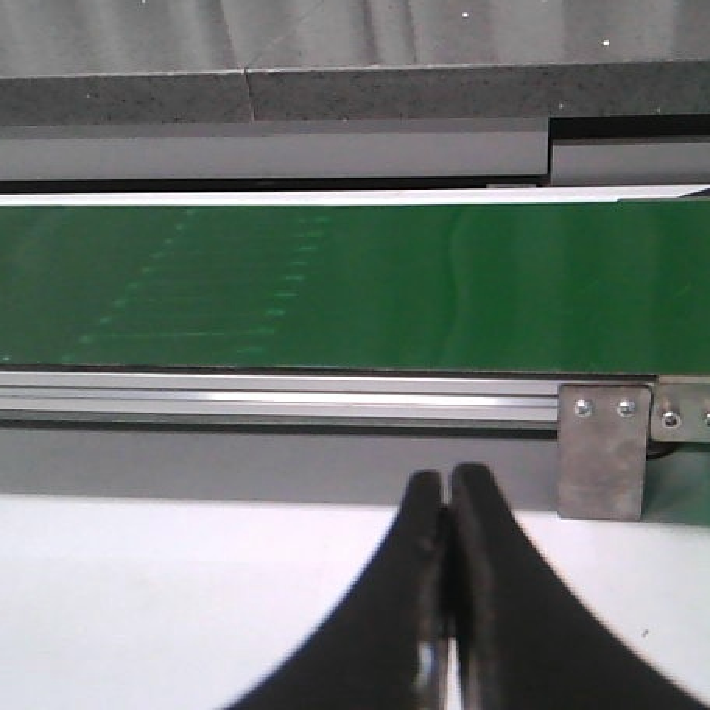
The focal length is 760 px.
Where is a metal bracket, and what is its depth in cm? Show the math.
Position in the image: (601, 418)
Edges: (560, 452), (646, 453)
Size in pixels = √((646 - 560)² + (453 - 452)²) = 86 px
Actual size ≈ 3.2 cm
Depth = focal length · actual size / size in pixels = 760 · 3.2 / 86 = 28.3 cm
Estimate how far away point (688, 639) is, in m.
0.270
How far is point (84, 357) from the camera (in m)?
0.314
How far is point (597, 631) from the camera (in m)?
0.072
